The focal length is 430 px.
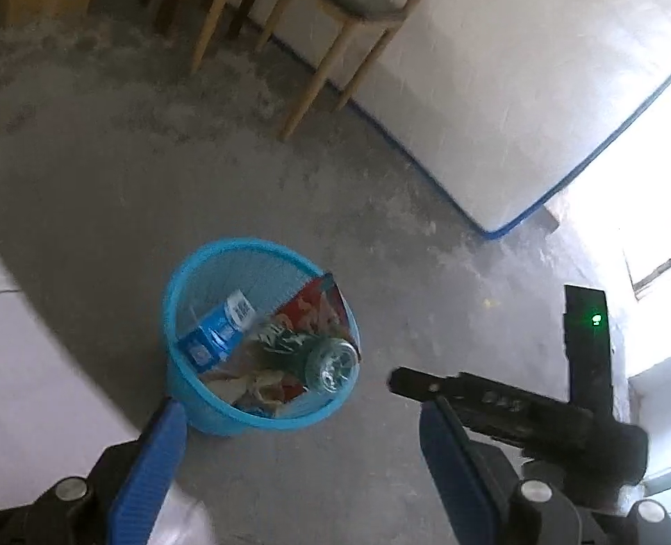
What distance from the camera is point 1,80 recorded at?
2.283 ft

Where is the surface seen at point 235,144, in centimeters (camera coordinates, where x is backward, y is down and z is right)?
(-94.8, -30.0, -22.8)

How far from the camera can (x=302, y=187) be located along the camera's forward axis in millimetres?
983

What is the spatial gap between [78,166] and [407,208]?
833 millimetres

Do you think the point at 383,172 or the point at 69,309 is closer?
the point at 69,309

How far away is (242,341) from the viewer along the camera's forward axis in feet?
1.679

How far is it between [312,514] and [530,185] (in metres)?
1.069

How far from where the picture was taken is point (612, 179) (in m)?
1.990

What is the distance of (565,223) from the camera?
1897 millimetres

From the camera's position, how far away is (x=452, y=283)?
1.091 metres

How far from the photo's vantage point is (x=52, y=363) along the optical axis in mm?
141

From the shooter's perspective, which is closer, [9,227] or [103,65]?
[9,227]

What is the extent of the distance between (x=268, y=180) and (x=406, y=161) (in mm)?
550

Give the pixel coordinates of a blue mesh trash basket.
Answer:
[187,390]

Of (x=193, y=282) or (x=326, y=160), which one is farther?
(x=326, y=160)

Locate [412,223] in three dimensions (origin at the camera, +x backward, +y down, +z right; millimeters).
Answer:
(-1138, -133, 207)

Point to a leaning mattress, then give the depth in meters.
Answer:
(541, 29), 0.937 meters

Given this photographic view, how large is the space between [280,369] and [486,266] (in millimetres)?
924

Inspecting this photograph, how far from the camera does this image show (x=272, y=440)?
624 mm
